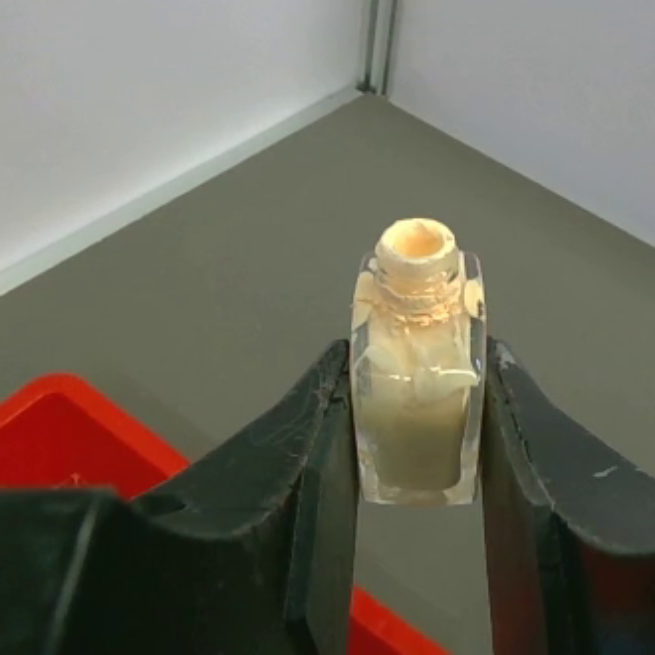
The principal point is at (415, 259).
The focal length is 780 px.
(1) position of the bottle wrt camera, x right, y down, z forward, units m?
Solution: (0.001, 0.004, 0.114)
